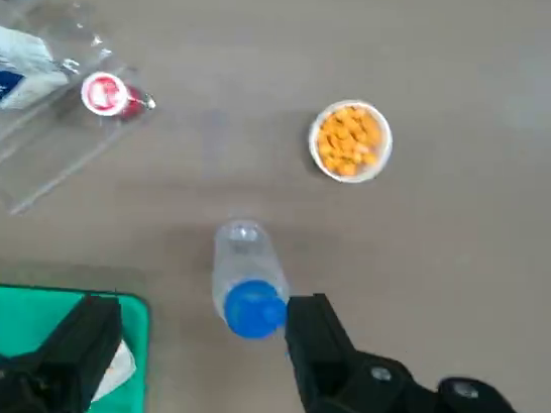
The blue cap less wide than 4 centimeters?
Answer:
nope
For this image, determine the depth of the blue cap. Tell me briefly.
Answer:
40.4 centimeters, roughly.
